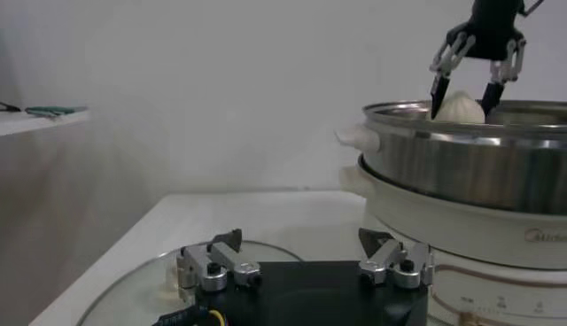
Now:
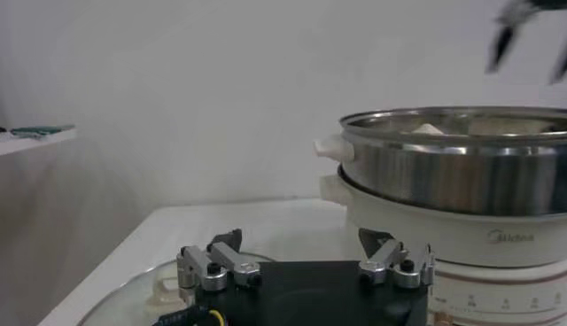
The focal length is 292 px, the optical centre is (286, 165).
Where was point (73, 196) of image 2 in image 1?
[84, 179]
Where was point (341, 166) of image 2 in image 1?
[362, 157]
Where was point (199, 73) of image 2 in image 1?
[215, 58]
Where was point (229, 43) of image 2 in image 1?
[246, 28]
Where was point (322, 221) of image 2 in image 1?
[336, 214]
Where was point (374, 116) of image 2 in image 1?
[397, 106]
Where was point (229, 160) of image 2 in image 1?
[242, 149]
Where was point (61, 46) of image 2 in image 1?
[76, 26]
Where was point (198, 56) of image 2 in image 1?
[214, 40]
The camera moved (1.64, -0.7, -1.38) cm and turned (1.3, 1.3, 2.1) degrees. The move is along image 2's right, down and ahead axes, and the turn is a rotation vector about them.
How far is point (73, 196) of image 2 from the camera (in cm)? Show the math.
In image 1: (84, 179)
Lens distortion: small
With the camera's turn undone = (84, 179) rotated by (-1.3, -1.3, -2.1) degrees = (74, 194)
Disparity in y = 194 - 196 = -2 px, too small to triangulate
Estimated depth ≈ 70.1 cm
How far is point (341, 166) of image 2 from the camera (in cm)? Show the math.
In image 1: (362, 157)
Lens distortion: small
With the camera's turn undone = (362, 157) rotated by (-1.3, -1.3, -2.1) degrees = (355, 161)
Disparity in x = 355 - 341 = 14 px
Pixels from centre = 355 - 286 = 69 px
Depth = (focal length × move right - pixels from centre × move ahead) / disparity = (292 × 1.64 - 69 × (-1.38)) / 14 = (478.88 - (-95.22)) / 14 = 574.1 / 14 = 41.0 cm
